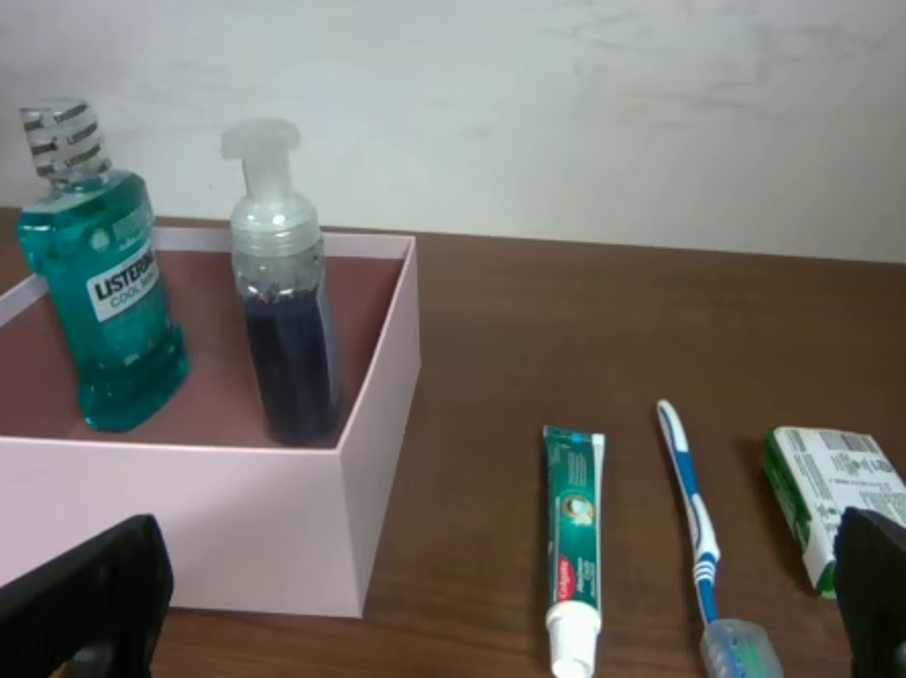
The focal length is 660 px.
Find the left/right offset of the toothpaste seen at 575,450 relative to the tips of the gripper. Answer in cm. Count right as positive. 4.6
Find the left/right offset of the teal Listerine mouthwash bottle seen at 86,227 relative to the tips of the gripper. Answer in cm. Positive means right. -19.5
If the end effector travels 17cm straight along where it's pointed, does it stop short of the teal Listerine mouthwash bottle seen at 86,227? Yes
